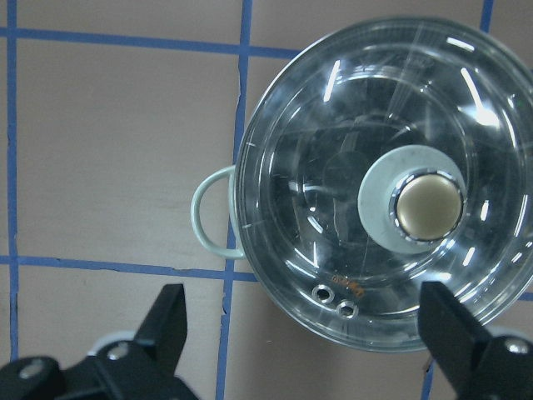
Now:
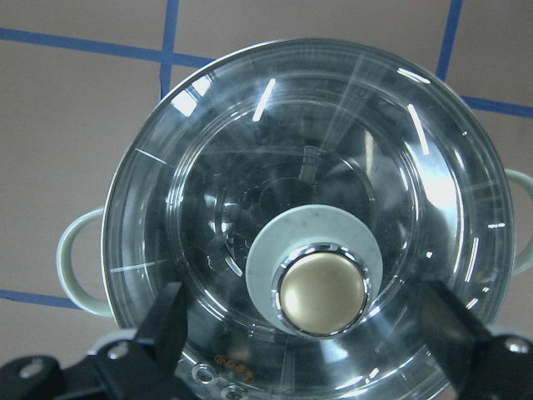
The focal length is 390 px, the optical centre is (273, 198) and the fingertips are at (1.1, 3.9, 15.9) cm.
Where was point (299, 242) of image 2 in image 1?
[401, 173]
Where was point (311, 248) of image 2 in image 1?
[416, 174]
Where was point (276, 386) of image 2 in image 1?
[382, 299]
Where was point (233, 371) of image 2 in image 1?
[347, 288]
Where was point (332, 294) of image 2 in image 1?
[437, 205]
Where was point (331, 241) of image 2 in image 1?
[429, 170]
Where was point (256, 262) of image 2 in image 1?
[367, 194]
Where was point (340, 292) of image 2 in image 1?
[444, 205]
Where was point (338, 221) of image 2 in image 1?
[430, 156]
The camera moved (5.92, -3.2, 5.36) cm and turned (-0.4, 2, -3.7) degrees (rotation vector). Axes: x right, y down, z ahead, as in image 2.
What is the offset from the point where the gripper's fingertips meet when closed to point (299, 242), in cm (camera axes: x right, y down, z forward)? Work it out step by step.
In image 1: (401, 173)
Lens distortion: small
Without the rotation = (401, 173) rotated by (0.4, -2, 3.7) degrees = (388, 178)
Shift in x = 388 - 299 = 89 px
Pixels from centre = 388 - 273 = 115 px
Depth = (focal length * move right - pixels from centre * move ahead) / shift = (390 * 5.92 - 115 * 5.36) / 89 = (2308.8 - 616.4) / 89 = 1692.4 / 89 = 19.0 cm
Right of the camera = (x - centre x) * depth / focal length = (299 - 273) * 19.0 / 390 = 1.3 cm
Down from the camera = (y - centre y) * depth / focal length = (242 - 198) * 19.0 / 390 = 2.1 cm
From the fingertips = (right, down, depth) - fingertips = (1.3, 2.1, 19.0) - (1.1, 3.9, 15.9) = (0.2, -1.8, 3.1) cm
Is that point where the fingertips would close? no
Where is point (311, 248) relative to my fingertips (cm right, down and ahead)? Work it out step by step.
In image 1: (416, 174)
Lens distortion: small
Without the rotation = (416, 174) rotated by (0.4, -2, 3.7) degrees = (402, 180)
Shift in x = 402 - 311 = 91 px
Pixels from centre = 402 - 273 = 129 px
Depth = (focal length * move right - pixels from centre * move ahead) / shift = (390 * 5.92 - 129 * 5.36) / 91 = (2308.8 - 691.44) / 91 = 1617.36 / 91 = 17.8 cm
Right of the camera = (x - centre x) * depth / focal length = (311 - 273) * 17.8 / 390 = 1.7 cm
Down from the camera = (y - centre y) * depth / focal length = (248 - 198) * 17.8 / 390 = 2.3 cm
From the fingertips = (right, down, depth) - fingertips = (1.7, 2.3, 17.8) - (1.1, 3.9, 15.9) = (0.6, -1.6, 1.9) cm
Is that point where the fingertips would close? no
